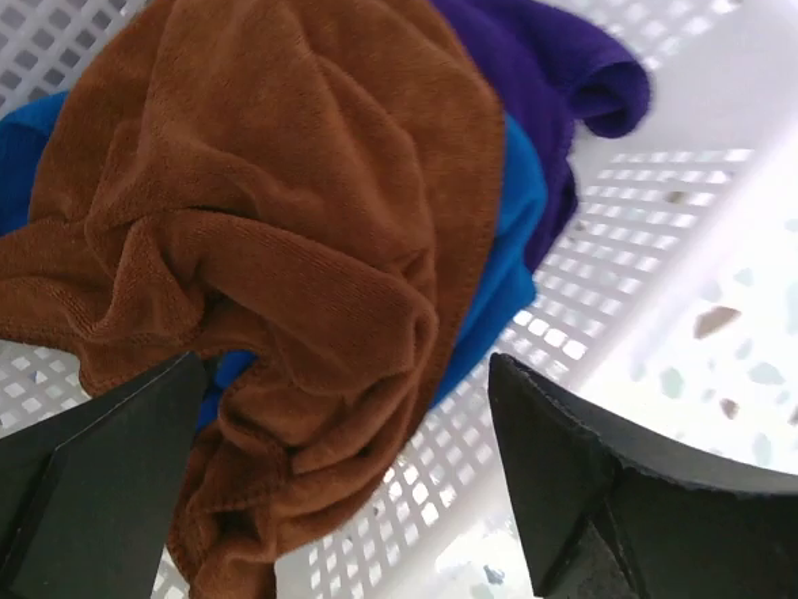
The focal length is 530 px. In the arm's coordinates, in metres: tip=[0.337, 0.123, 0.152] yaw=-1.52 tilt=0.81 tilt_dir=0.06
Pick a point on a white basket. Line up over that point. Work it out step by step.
White basket: pixel (699, 181)
Spot straight below the gripper: (348, 339)
Error right in the image ~ 0.132 m
Error up in the image ~ 0.060 m
Image right, in the arm's axes = (cos(yaw), sin(yaw)) = (cos(-1.52), sin(-1.52)) = (0.051, -0.999)
Image up, in the arm's axes = (-sin(yaw), cos(yaw)) = (0.999, 0.051)
Move = error right * image right + error up * image up = 0.132 * (0.051, -0.999) + 0.060 * (0.999, 0.051) = (0.067, -0.129) m
Target = tip + move = (0.337, 0.123) + (0.067, -0.129) = (0.404, -0.006) m
Length of the move = sqrt(0.067**2 + (-0.129)**2) = 0.145 m
Lined up already (within 0.02 m)? 0.145 >= 0.02, so no
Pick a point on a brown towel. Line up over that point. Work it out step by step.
Brown towel: pixel (269, 181)
Spot straight below the gripper: (348, 339)
Error right in the image ~ -0.030 m
Error up in the image ~ 0.059 m
Image right, in the arm's axes = (cos(yaw), sin(yaw)) = (cos(-1.52), sin(-1.52)) = (0.051, -0.999)
Image up, in the arm's axes = (-sin(yaw), cos(yaw)) = (0.999, 0.051)
Move = error right * image right + error up * image up = -0.030 * (0.051, -0.999) + 0.059 * (0.999, 0.051) = (0.057, 0.033) m
Target = tip + move = (0.337, 0.123) + (0.057, 0.033) = (0.394, 0.156) m
Length of the move = sqrt(0.057**2 + 0.033**2) = 0.066 m
Lined up already (within 0.02 m)? 0.066 >= 0.02, so no
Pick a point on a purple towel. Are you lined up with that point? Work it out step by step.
Purple towel: pixel (558, 72)
Spot straight below the gripper: (348, 339)
Error right in the image ~ 0.092 m
Error up in the image ~ 0.114 m
Image right, in the arm's axes = (cos(yaw), sin(yaw)) = (cos(-1.52), sin(-1.52)) = (0.051, -0.999)
Image up, in the arm's axes = (-sin(yaw), cos(yaw)) = (0.999, 0.051)
Move = error right * image right + error up * image up = 0.092 * (0.051, -0.999) + 0.114 * (0.999, 0.051) = (0.119, -0.086) m
Target = tip + move = (0.337, 0.123) + (0.119, -0.086) = (0.456, 0.037) m
Length of the move = sqrt(0.119**2 + (-0.086)**2) = 0.147 m
Lined up (within 0.02 m)? 0.147 >= 0.02, so no
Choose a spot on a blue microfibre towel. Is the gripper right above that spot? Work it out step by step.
Blue microfibre towel: pixel (21, 136)
Spot straight below the gripper: (348, 339)
Error right in the image ~ -0.138 m
Error up in the image ~ 0.080 m
Image right, in the arm's axes = (cos(yaw), sin(yaw)) = (cos(-1.52), sin(-1.52)) = (0.051, -0.999)
Image up, in the arm's axes = (-sin(yaw), cos(yaw)) = (0.999, 0.051)
Move = error right * image right + error up * image up = -0.138 * (0.051, -0.999) + 0.080 * (0.999, 0.051) = (0.073, 0.142) m
Target = tip + move = (0.337, 0.123) + (0.073, 0.142) = (0.410, 0.265) m
Length of the move = sqrt(0.073**2 + 0.142**2) = 0.160 m
Lined up (within 0.02 m)? 0.160 >= 0.02, so no
